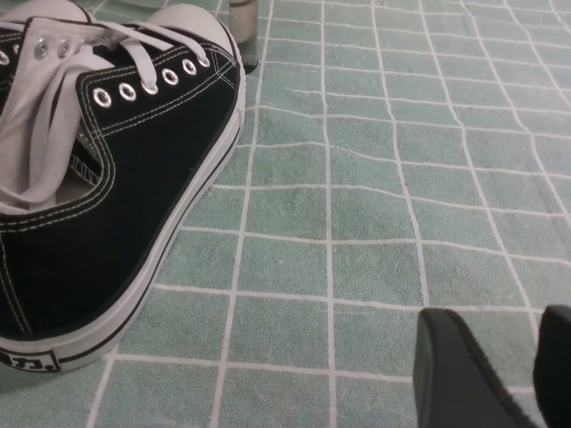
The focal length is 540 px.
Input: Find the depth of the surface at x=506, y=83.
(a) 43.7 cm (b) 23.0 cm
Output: (a)
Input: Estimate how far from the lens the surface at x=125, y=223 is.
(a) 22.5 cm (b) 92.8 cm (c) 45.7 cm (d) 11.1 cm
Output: (a)
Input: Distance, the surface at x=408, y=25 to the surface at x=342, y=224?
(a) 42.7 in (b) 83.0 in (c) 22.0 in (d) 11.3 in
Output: (d)
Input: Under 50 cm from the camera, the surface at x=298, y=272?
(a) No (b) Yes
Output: (b)
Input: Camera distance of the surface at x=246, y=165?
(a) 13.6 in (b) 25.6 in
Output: (a)
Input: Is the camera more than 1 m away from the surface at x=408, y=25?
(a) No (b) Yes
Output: (a)
